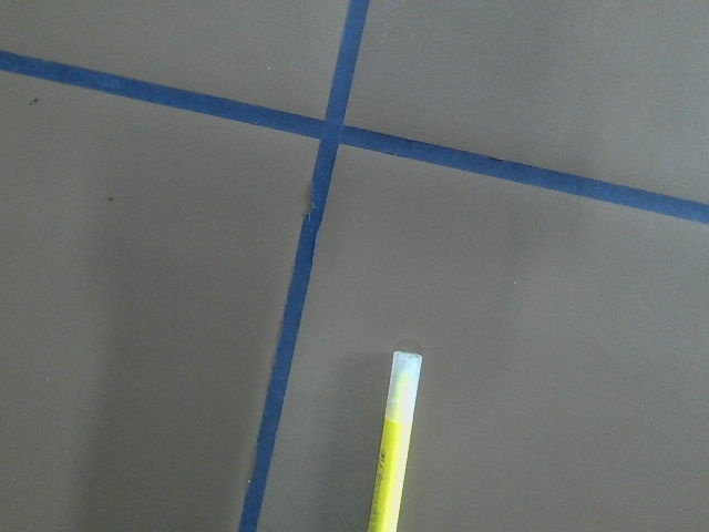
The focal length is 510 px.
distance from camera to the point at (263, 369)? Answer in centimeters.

28.4 centimeters

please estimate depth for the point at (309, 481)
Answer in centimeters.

28.9 centimeters

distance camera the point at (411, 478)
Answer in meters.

0.289 meters

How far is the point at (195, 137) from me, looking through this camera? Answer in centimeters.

27.5 centimeters

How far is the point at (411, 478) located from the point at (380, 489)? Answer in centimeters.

1.9 centimeters

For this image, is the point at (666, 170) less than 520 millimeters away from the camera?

yes

